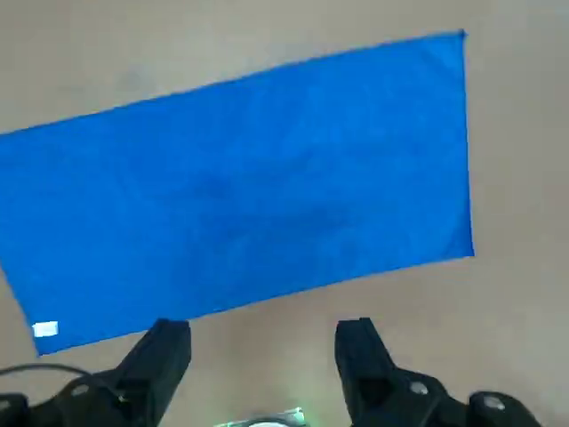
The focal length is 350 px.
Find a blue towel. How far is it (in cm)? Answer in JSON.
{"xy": [285, 180], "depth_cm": 52.1}
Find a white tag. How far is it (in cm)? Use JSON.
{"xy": [44, 328], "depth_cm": 56.4}
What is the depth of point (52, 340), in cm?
57.1
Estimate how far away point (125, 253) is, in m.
0.53
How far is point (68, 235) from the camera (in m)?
0.52
